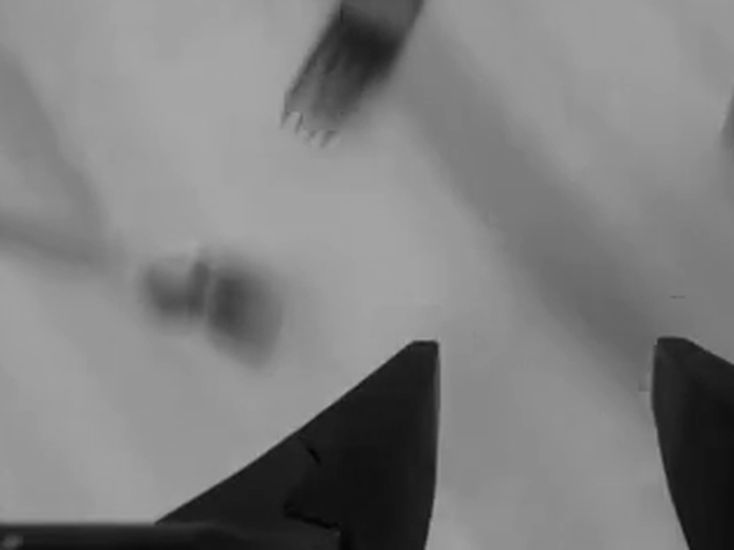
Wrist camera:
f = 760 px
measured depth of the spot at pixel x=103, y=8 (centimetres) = 29.1
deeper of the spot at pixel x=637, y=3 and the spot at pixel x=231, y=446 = spot at pixel x=231, y=446
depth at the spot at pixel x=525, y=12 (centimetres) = 23.2
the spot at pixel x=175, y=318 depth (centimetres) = 28.4
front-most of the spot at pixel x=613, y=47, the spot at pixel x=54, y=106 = spot at pixel x=613, y=47
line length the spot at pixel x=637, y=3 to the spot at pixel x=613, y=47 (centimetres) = 1.5
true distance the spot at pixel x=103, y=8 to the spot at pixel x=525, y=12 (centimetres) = 15.8
